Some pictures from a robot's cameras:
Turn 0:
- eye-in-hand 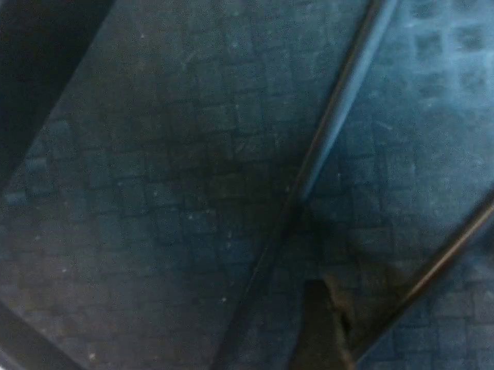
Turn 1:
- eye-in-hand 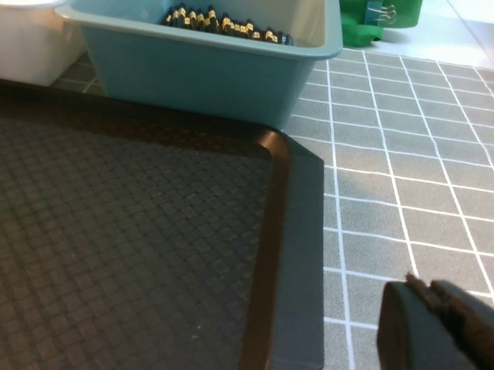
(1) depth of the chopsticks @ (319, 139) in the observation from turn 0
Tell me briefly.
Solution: Around 0.143 m.
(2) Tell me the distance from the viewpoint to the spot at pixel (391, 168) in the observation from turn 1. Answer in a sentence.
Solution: It's about 0.408 m away.
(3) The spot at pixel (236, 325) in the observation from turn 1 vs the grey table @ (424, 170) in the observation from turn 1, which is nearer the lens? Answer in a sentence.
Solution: The spot at pixel (236, 325) in the observation from turn 1 is closer to the camera.
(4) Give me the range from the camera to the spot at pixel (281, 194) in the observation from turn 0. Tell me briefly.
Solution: About 0.148 m.
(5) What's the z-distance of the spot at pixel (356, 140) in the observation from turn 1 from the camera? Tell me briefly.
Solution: About 0.439 m.
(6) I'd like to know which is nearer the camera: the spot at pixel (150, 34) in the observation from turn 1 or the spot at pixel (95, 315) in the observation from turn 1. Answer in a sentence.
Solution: It looks like the spot at pixel (95, 315) in the observation from turn 1 is nearer.
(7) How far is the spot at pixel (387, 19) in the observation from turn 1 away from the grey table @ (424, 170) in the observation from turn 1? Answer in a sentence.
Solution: The distance is about 0.309 m.
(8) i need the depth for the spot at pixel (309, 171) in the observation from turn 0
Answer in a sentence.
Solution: I'd estimate 0.145 m.
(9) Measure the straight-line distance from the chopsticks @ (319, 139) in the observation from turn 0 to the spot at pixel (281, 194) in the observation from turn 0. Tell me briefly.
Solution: Around 0.021 m, point to point.
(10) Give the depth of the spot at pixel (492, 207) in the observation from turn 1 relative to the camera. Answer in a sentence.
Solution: The camera is 0.377 m from the spot at pixel (492, 207) in the observation from turn 1.
